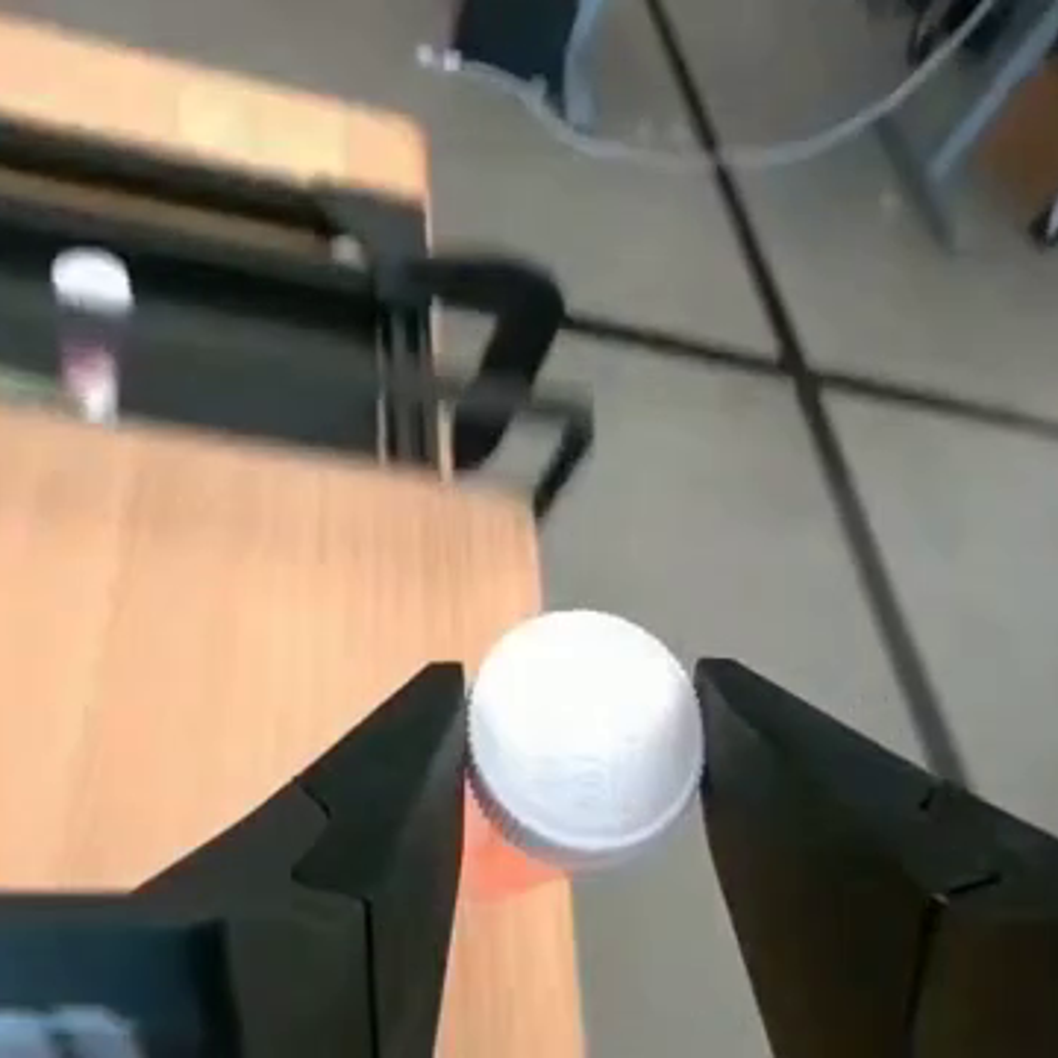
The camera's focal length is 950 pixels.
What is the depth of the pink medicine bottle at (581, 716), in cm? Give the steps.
Physical size ≈ 2.7 cm
Edge pixels: (577, 609), (587, 871)
Apparent size = sqrt((587 - 577)^2 + (871 - 609)^2) = 262 px
Distance = focal length * physical size / apparent size = 950 * 2.7 / 262 = 9.8 cm
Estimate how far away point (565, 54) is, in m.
2.397
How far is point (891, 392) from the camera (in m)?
2.181
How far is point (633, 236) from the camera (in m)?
2.216
